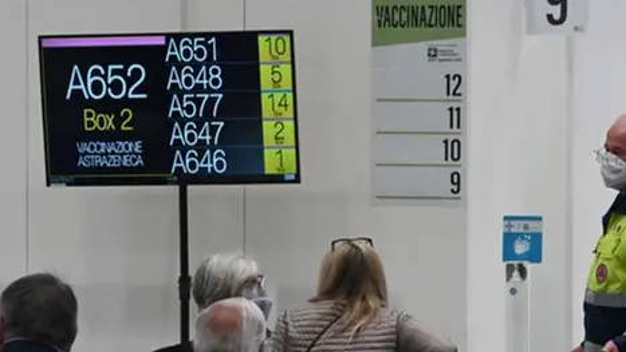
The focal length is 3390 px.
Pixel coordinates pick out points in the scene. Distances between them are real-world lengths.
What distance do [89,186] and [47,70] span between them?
100 centimetres

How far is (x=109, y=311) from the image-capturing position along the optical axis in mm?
13592

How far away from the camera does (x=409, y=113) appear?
1279 cm

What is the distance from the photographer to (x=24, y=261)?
13.7 meters

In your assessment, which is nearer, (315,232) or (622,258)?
(622,258)

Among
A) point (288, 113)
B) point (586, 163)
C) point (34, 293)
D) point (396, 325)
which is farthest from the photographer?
point (586, 163)

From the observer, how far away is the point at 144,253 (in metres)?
13.5

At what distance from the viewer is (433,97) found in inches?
501

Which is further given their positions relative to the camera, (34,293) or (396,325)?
(396,325)

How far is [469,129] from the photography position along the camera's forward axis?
13141mm

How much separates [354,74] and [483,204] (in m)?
1.00

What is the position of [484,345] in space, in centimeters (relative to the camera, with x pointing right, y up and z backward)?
(70, -69, -1382)

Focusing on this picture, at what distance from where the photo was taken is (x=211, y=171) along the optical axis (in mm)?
11828

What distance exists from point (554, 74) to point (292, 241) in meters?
2.36

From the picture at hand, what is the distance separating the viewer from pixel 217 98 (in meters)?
11.8

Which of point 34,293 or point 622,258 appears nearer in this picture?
point 34,293

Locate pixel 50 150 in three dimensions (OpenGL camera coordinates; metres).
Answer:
(-0.94, 0.09, -12.10)

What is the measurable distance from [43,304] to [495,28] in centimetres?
636

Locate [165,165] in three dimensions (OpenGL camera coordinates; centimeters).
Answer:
(-52, 4, -1192)

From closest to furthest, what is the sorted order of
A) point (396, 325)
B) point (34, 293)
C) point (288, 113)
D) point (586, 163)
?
point (34, 293) → point (396, 325) → point (288, 113) → point (586, 163)

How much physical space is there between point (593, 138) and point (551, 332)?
92 centimetres

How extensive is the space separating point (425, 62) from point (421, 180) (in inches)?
17.7

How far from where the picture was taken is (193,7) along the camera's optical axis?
13.3 m
